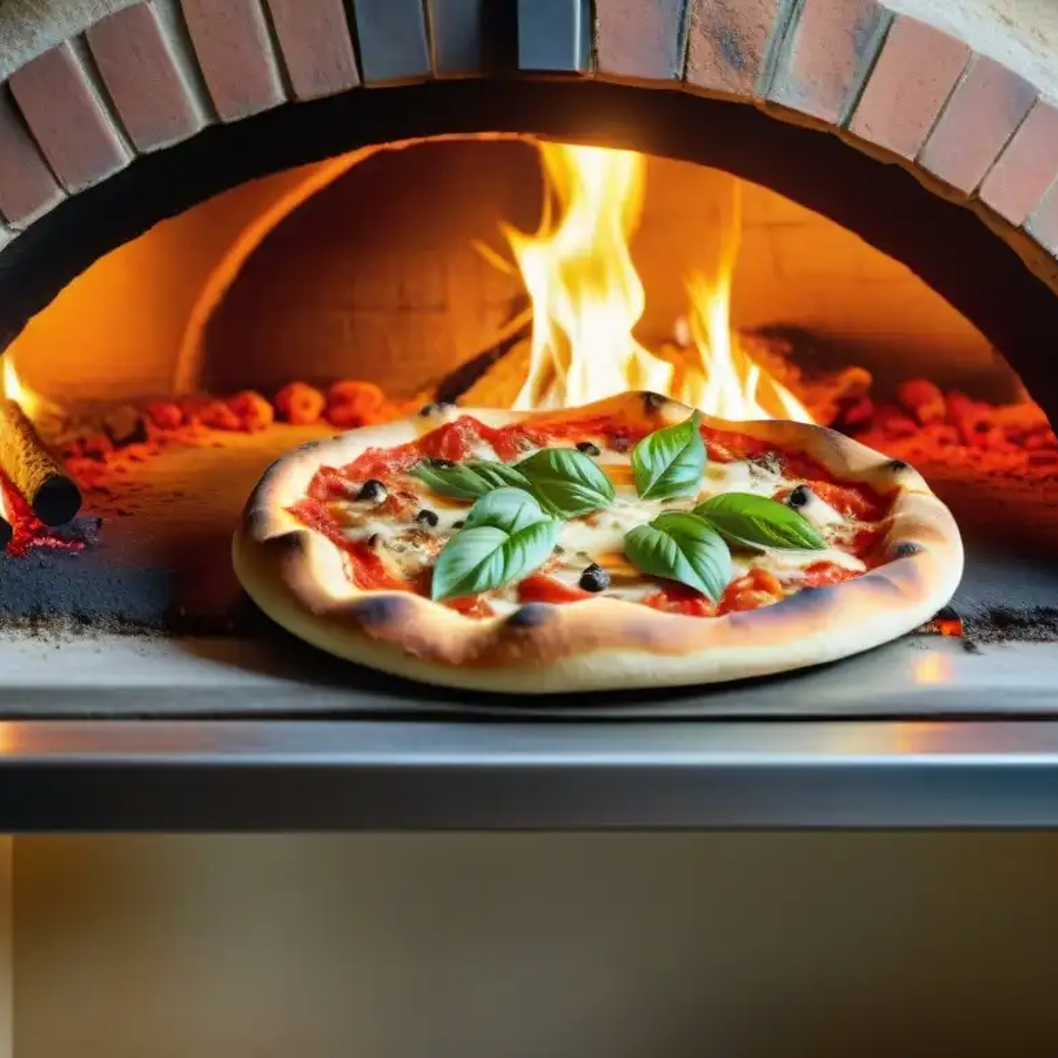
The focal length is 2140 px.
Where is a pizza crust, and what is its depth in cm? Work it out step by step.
Location: (594, 626)
Opposite edges: (245, 586), (956, 580)
Apparent size = sqrt((956 - 245)**2 + (586 - 580)**2) = 711 px
True size ~ 28.5 cm
Distance = focal length * true size / apparent size = 2140 * 28.5 / 711 = 85.8 cm
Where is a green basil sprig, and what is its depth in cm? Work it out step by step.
Location: (495, 544)
Opposite edges: (431, 593), (543, 511)
Apparent size = sqrt((543 - 431)**2 + (593 - 511)**2) = 139 px
True size ~ 5.8 cm
Distance = focal length * true size / apparent size = 2140 * 5.8 / 139 = 89.3 cm
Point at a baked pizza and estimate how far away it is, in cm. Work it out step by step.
Location: (595, 546)
Opposite edges: (234, 546), (958, 546)
Apparent size = 958 - 234 = 724 px
True size ~ 30.9 cm
Distance = focal length * true size / apparent size = 2140 * 30.9 / 724 = 91.3 cm
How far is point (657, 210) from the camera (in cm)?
119.5
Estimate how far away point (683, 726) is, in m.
0.842
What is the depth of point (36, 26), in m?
0.888
